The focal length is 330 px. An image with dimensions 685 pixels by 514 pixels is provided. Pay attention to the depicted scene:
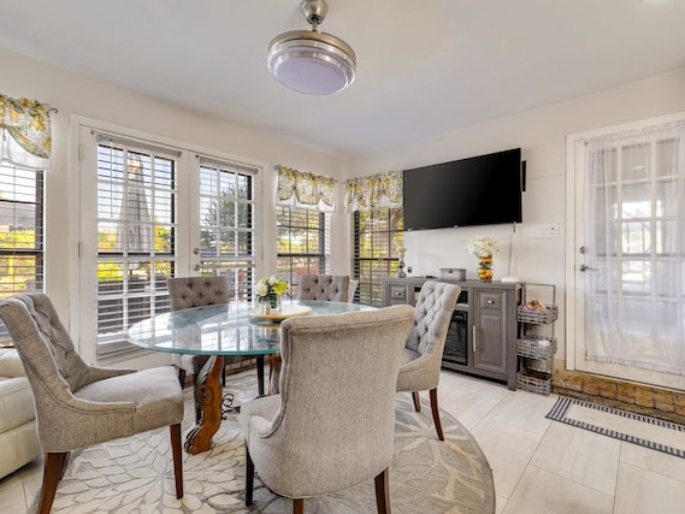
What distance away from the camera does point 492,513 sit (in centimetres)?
150

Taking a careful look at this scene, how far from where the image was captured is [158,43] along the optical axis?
2.23 metres

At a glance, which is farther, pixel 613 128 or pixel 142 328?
pixel 613 128

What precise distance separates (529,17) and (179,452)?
3053mm

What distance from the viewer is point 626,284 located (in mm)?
2740

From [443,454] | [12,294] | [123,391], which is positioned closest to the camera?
[123,391]

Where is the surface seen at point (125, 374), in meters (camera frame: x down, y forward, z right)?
(0.69, 1.94, -1.26)

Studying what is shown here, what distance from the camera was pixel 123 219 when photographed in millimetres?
2847

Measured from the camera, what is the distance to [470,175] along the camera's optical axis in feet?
11.5

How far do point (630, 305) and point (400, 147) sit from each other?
2875mm

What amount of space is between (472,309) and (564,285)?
85cm

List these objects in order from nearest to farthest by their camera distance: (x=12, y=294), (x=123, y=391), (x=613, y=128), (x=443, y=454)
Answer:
(x=123, y=391) < (x=443, y=454) < (x=12, y=294) < (x=613, y=128)

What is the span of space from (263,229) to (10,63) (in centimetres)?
231

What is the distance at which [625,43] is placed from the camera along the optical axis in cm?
221

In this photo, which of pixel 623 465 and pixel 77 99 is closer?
pixel 623 465

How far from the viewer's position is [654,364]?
262 centimetres

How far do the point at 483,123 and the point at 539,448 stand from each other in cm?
303

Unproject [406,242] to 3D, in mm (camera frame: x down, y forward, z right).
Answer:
(-185, 4211, 817)

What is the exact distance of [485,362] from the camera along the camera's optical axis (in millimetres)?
3067

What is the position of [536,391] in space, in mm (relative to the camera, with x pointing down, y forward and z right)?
(1151, 2814, 1659)

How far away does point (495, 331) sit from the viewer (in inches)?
118

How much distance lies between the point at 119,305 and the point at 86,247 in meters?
0.54
